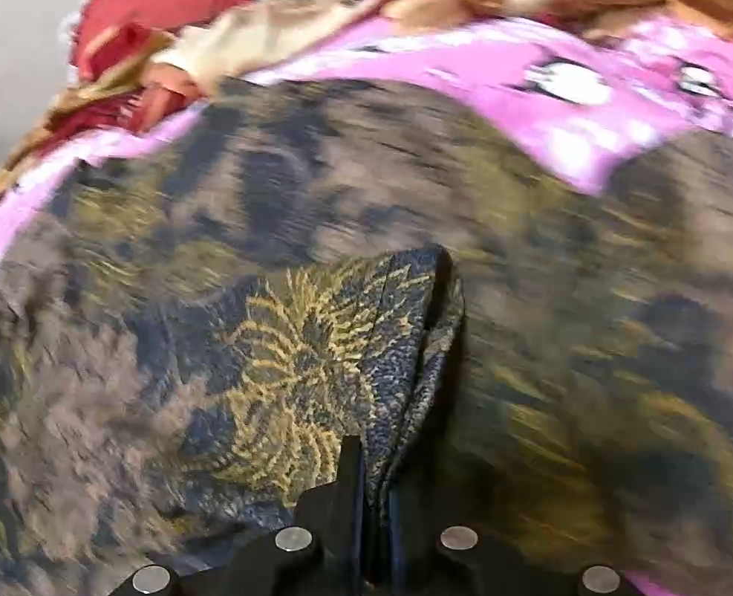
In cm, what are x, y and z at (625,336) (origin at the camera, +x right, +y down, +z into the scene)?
(8.7, 1.2, 13.5)

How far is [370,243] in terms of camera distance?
17.4 centimetres

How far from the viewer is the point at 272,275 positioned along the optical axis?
0.571 feet

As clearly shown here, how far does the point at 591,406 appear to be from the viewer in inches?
5.06

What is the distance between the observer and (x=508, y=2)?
29.7cm

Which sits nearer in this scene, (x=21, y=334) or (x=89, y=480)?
(x=89, y=480)

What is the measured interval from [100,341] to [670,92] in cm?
43.9

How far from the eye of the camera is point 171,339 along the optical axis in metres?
0.188

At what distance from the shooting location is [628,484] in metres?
0.110

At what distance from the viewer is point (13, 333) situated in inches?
9.47

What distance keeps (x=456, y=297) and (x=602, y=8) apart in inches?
14.53

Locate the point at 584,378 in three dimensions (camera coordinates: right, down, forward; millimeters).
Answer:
(70, 25, 133)

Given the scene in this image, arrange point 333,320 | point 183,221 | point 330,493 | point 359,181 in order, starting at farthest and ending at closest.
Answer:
point 183,221
point 359,181
point 333,320
point 330,493

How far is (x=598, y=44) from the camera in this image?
1.123ft

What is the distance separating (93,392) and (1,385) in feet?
0.329

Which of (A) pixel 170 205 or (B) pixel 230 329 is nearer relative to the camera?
(B) pixel 230 329

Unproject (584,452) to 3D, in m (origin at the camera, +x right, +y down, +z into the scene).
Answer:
(0.066, 0.046, 0.121)

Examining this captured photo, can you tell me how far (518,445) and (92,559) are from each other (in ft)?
0.597

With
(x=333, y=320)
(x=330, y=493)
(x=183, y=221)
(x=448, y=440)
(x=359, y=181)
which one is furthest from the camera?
(x=183, y=221)

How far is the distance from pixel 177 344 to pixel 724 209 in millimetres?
212

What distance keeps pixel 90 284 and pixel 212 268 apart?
101 mm

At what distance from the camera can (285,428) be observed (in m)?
0.144
